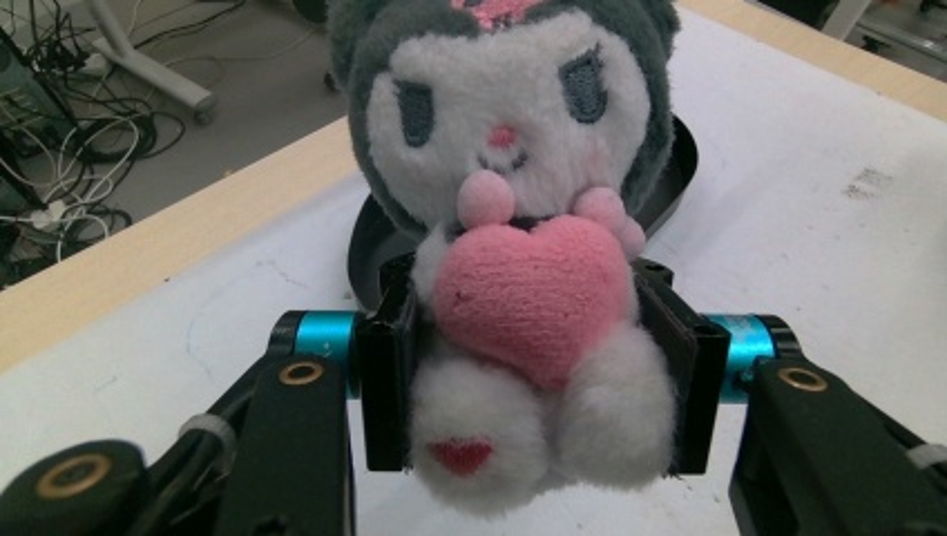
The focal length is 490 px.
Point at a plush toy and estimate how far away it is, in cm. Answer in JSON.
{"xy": [508, 90], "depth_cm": 6.4}
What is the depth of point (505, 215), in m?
0.064
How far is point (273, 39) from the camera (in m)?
1.687
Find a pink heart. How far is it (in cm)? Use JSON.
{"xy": [530, 284], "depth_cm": 5.9}
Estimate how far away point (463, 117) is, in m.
0.066
